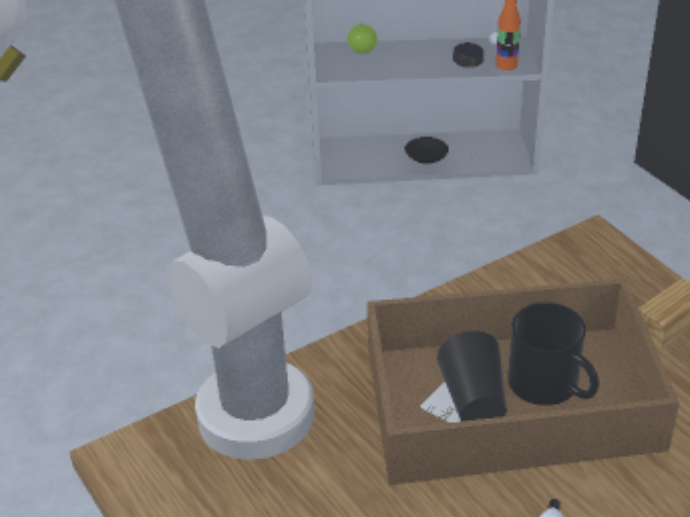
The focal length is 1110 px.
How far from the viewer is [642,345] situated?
1.189 meters

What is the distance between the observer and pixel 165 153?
1.011 m

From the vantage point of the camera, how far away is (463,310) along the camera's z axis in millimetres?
1257

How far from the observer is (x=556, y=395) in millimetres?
1198

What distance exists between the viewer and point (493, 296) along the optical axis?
4.094ft

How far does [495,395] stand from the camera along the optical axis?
45.03 inches

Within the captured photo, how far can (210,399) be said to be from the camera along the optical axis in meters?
1.196

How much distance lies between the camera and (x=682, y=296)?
1.283 metres
